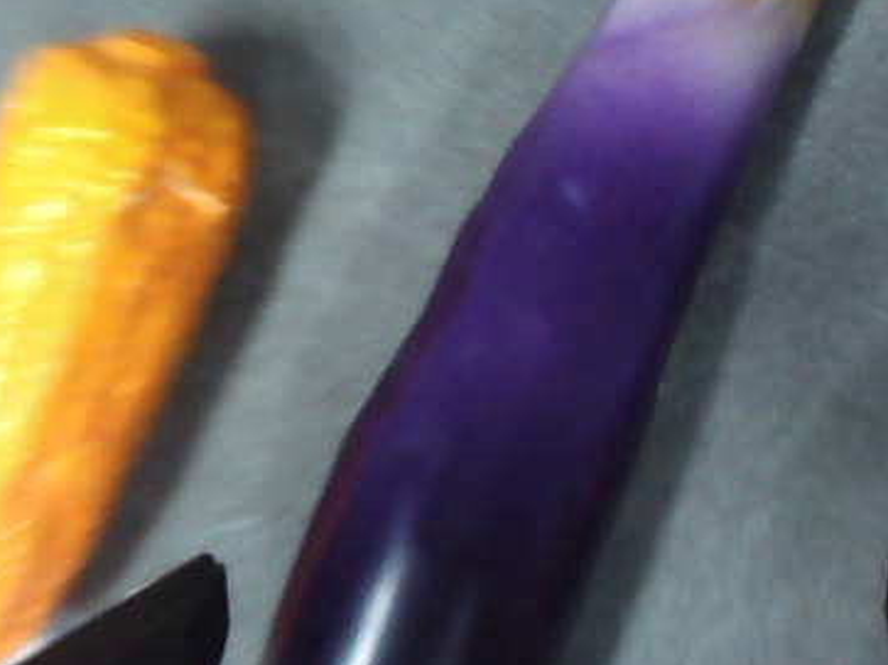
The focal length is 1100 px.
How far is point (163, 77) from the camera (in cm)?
20.5
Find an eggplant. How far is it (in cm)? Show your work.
Position in the image: (484, 457)
Opposite edges: (432, 293), (655, 381)
Size in pixels = √((655 − 432)² + (381 − 293)²) = 240 px
Real size ≈ 4.1 cm
Depth = focal length × real size ÷ size in pixels = 1100 × 4.1 ÷ 240 = 18.8 cm
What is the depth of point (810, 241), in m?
0.208
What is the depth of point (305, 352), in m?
0.234
